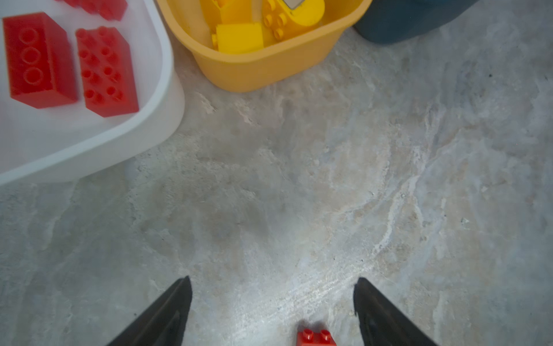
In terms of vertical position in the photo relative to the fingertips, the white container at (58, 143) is further up.
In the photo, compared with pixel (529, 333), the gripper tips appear higher.
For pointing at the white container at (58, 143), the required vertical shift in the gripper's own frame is up.
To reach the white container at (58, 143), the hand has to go left.
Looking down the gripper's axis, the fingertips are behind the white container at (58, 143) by 11 cm.
